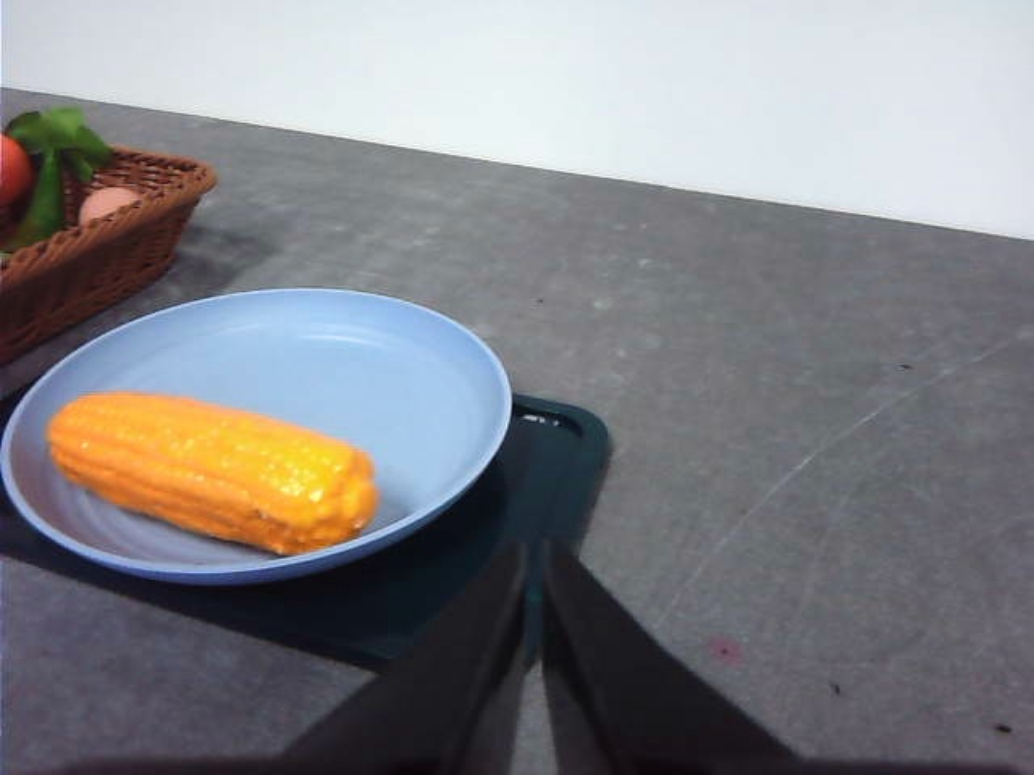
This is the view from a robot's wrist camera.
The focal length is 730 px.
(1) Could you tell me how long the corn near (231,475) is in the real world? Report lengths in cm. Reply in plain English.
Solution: around 13.2 cm
